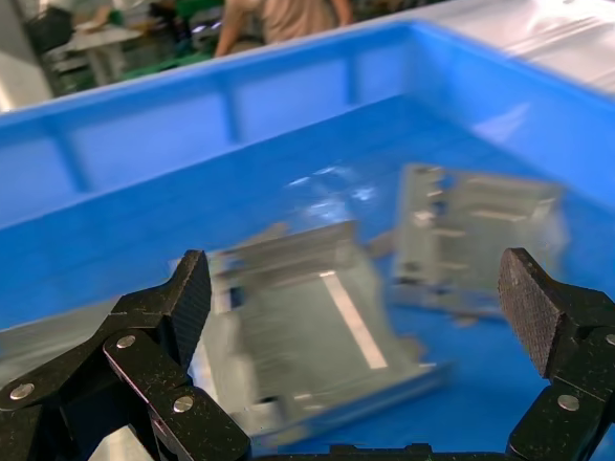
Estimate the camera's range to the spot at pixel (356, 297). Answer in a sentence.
It's 25.6 cm away.
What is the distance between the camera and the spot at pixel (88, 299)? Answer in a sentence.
Its depth is about 26.0 cm.
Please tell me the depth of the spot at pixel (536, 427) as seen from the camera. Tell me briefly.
7.6 cm or so.
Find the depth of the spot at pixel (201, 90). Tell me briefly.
Depth: 33.7 cm.
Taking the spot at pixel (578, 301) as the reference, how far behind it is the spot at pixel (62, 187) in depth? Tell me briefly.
About 19.8 cm.
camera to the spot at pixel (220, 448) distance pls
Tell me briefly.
7.6 cm.
